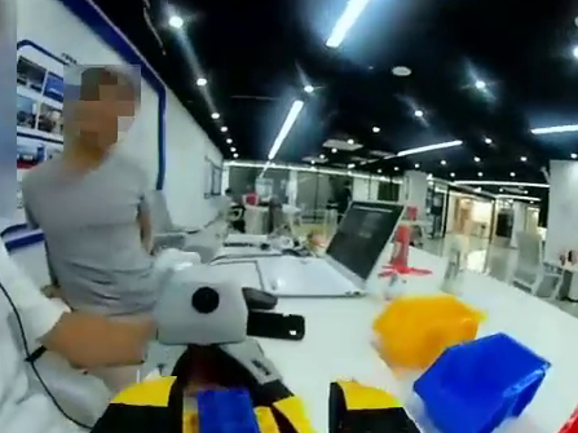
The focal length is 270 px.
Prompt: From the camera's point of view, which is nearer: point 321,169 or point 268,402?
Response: Point 268,402

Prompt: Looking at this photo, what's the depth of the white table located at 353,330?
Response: Approx. 0.5 metres

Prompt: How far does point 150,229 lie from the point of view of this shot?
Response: Approx. 0.9 metres

